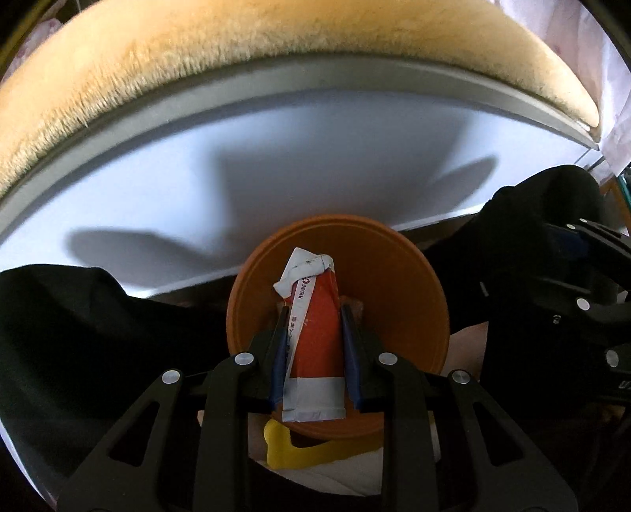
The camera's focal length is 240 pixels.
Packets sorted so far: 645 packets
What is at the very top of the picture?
A fuzzy yellow plush cover
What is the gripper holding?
It is holding a red and white packet between its jaws.
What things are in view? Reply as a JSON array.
["yellow plush cover", "white panel", "orange-brown bowl", "red and white packet", "black gripper", "yellow curved object", "black fabric"]
Could you estimate how far the orange bowl located at (402, 299) is from the camera? A rough figure will do. Don't use digits.
thirty-two centimetres
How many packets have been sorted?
645 packets
